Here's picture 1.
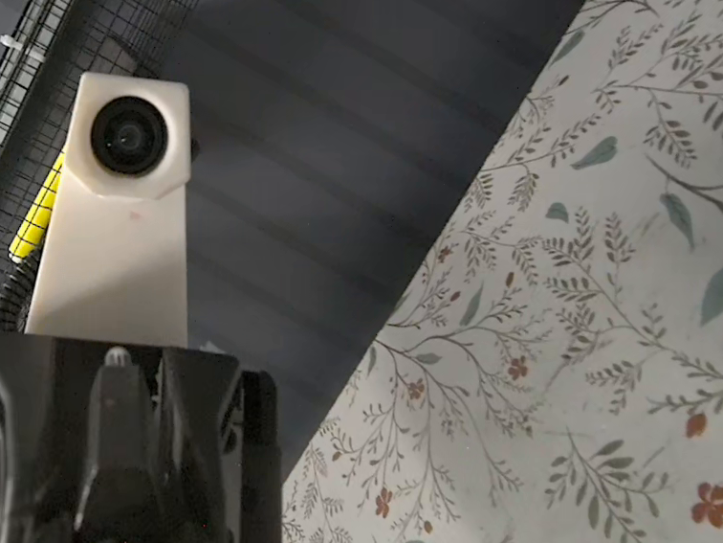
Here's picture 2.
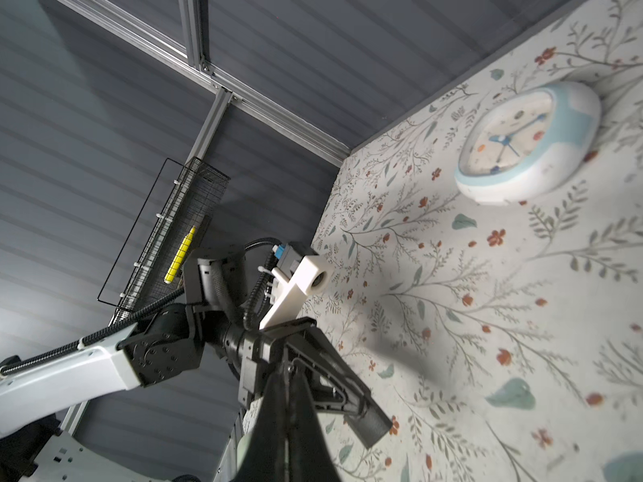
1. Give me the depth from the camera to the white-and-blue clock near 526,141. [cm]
approx. 24.9cm
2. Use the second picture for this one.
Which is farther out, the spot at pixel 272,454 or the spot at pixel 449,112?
the spot at pixel 449,112
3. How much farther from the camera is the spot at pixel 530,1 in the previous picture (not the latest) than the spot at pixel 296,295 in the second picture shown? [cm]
34.1cm
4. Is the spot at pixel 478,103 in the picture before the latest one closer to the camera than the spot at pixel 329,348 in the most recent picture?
no
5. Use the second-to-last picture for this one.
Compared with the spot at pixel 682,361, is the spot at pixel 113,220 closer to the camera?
yes
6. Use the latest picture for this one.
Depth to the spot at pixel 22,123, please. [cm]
approx. 53.5cm
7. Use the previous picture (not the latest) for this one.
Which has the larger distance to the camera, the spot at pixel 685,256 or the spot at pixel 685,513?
the spot at pixel 685,256
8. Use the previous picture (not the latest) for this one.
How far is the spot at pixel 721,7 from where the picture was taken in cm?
approx. 44.0cm
